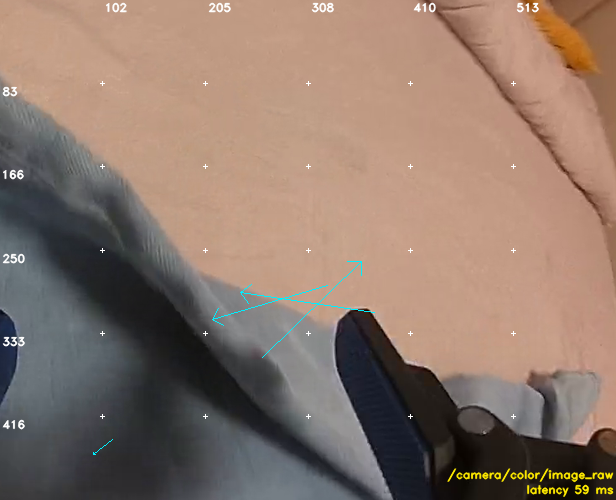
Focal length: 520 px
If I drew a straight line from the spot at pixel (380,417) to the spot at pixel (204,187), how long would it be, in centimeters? It comes to 15.3 centimeters.
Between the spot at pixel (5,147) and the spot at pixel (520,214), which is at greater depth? The farther one is the spot at pixel (520,214).
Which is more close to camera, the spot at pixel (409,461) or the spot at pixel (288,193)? I'd say the spot at pixel (409,461).
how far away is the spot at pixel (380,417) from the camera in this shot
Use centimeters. Around 9.3 centimeters.
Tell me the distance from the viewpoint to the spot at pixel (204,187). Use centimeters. Close to 22.1 centimeters.
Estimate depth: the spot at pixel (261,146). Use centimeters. Its depth is about 25.8 centimeters.
